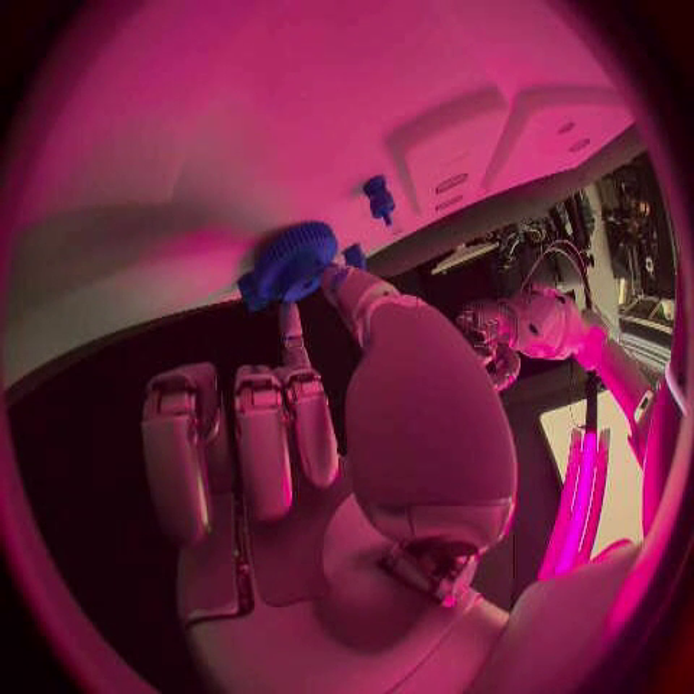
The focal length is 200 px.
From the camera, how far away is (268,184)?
6.4cm

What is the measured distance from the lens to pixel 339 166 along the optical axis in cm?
7.3

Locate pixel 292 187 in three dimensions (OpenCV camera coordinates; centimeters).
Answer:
(-2.1, -5.7, 7.4)

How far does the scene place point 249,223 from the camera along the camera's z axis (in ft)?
0.27

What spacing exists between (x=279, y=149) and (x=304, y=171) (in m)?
0.02

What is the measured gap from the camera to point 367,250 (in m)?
0.23

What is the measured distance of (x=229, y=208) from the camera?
0.07 m

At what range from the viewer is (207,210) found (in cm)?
5.8

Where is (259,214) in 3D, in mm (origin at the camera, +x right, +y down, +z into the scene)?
(-39, -50, 80)

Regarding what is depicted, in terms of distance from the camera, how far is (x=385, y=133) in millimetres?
60

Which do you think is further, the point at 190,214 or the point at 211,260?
the point at 211,260

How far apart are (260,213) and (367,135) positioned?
5.5cm

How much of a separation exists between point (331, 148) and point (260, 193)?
32 mm

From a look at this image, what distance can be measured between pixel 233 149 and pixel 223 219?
0.107 ft

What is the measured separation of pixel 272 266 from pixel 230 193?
2.14 inches

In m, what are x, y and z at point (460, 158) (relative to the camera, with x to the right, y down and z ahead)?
(0.069, -0.087, 0.080)

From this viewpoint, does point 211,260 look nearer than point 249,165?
No

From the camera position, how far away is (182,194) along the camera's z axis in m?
0.04

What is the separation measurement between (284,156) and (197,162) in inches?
1.16

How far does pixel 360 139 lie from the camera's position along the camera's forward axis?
6.0 cm
